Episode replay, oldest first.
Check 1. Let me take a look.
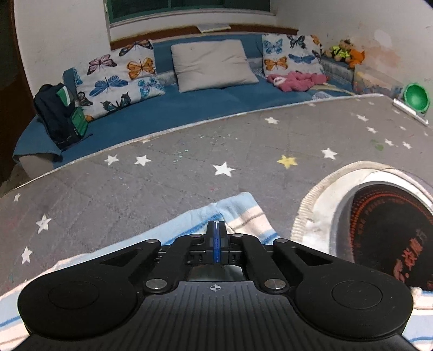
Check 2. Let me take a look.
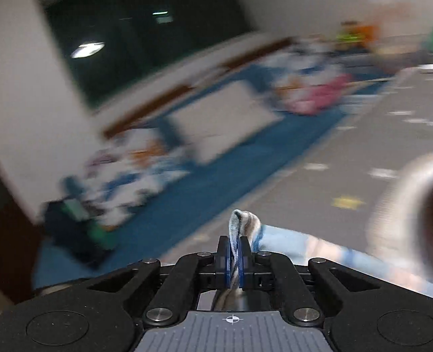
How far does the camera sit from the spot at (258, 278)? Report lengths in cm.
about 8.9 cm
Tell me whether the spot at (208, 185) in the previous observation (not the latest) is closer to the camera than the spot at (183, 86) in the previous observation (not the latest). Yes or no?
yes
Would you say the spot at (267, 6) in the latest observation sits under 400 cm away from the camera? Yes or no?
yes
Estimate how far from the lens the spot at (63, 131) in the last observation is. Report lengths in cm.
about 151.7 cm
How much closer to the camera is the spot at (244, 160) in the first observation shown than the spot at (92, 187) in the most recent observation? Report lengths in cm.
113.5 cm
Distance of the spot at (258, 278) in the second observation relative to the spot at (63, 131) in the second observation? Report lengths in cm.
about 183.7 cm
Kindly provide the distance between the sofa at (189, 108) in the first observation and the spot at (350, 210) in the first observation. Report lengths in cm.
about 107.1 cm
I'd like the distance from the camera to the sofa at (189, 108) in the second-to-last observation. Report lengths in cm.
about 112.1 cm
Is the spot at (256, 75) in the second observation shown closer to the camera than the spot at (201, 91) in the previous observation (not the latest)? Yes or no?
no
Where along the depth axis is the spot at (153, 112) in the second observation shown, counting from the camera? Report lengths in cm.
about 179.3 cm
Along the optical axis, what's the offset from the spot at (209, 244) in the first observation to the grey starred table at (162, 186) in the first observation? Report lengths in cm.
about 12.9 cm
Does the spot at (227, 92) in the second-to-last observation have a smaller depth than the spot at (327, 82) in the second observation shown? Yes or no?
yes
